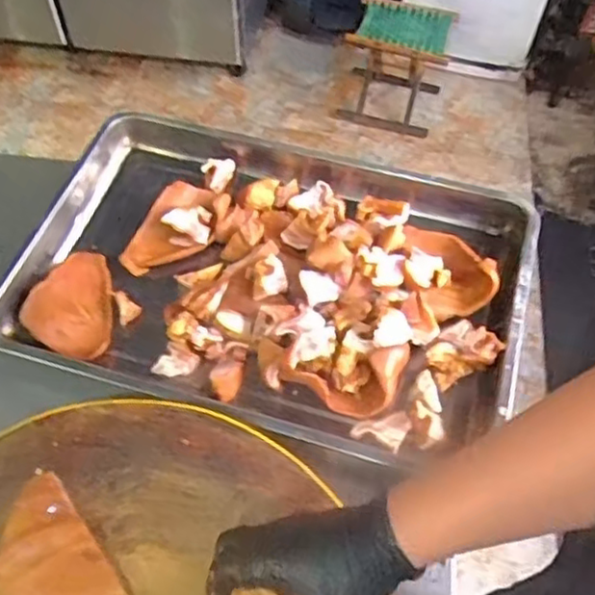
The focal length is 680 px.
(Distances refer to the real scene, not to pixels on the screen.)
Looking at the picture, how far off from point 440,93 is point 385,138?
275 millimetres

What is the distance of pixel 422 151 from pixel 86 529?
1.86m

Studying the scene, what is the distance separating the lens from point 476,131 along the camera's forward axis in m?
2.29

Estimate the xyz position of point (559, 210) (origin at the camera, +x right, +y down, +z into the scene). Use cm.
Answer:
(81.2, -27.1, 211.8)

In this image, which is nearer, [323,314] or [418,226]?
[323,314]

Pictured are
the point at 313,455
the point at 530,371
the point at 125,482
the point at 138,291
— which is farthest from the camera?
the point at 530,371

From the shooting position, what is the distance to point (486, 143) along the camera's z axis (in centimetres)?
226.0

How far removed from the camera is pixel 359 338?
74.6 centimetres

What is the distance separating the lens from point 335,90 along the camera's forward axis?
238.9 centimetres

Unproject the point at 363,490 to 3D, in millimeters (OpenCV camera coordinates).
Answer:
(69, 203, 721)

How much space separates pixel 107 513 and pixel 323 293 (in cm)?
34.4

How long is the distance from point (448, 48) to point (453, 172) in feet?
1.40

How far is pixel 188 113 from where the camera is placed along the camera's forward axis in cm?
230.0

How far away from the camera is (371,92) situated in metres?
2.40

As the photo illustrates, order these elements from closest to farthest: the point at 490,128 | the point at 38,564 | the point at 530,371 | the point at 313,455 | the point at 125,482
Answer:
1. the point at 38,564
2. the point at 125,482
3. the point at 313,455
4. the point at 530,371
5. the point at 490,128

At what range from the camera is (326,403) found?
0.73m

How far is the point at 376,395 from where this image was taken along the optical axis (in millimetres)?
734

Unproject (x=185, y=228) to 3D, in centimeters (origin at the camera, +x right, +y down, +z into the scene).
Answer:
(-14.1, -8.6, 84.1)

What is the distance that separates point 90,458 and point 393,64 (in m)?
1.93

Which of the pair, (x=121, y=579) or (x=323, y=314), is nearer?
(x=121, y=579)

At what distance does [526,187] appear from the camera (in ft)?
7.08

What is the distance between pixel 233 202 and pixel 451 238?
0.28m
